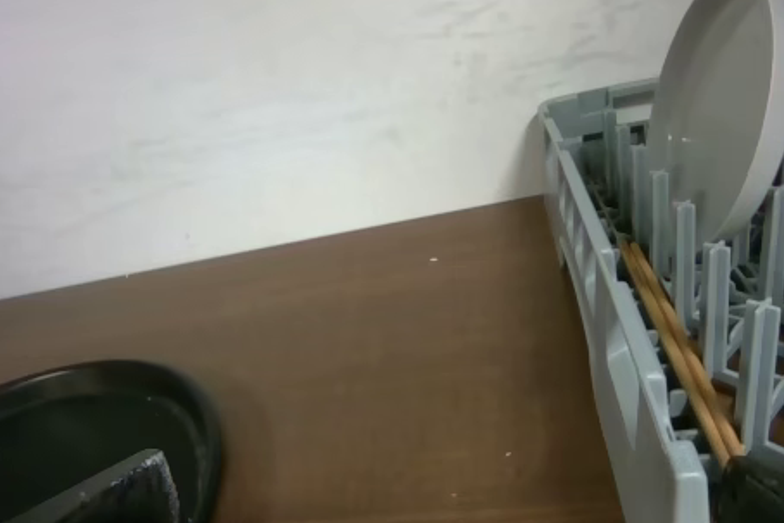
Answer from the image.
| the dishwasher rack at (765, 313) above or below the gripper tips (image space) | Above |
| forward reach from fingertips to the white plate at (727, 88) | 32.5 centimeters |
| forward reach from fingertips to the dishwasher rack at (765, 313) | 13.1 centimeters |
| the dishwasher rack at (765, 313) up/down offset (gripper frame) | Down: 3.8 centimeters |
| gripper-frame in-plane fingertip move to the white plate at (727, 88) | Right: 19.4 centimeters and up: 3.0 centimeters |
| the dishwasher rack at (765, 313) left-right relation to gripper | Right |
